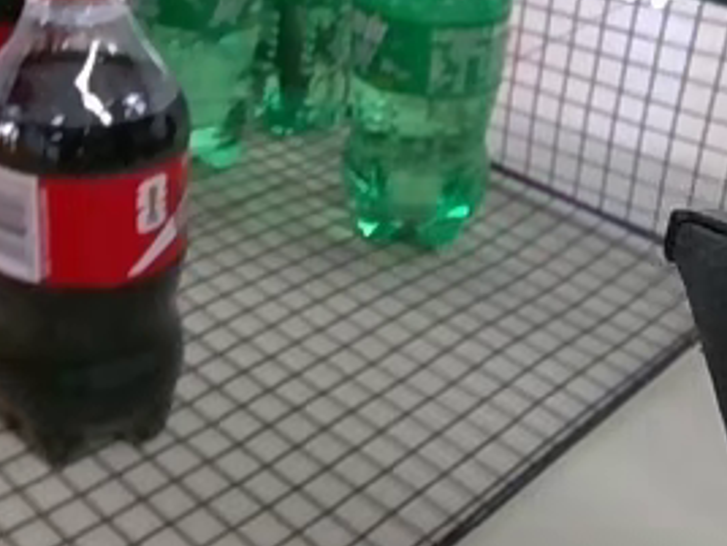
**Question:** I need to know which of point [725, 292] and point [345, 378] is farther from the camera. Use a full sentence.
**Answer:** Comparing point [725, 292] with point [345, 378], the object at greater depth is point [345, 378].

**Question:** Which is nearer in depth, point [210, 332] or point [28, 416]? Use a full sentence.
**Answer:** In the comparison between point [210, 332] and point [28, 416], the closer to the camera is point [28, 416].

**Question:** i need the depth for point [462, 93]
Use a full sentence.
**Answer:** Point [462, 93] appears at a camera distance of 40.0 centimeters.

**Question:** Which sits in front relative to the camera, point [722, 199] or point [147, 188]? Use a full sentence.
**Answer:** Of point [722, 199] and point [147, 188], the one in front from the camera's view is point [147, 188].

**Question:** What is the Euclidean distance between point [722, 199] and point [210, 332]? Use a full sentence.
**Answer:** The distance separating point [722, 199] and point [210, 332] is roughly 25.7 centimeters.

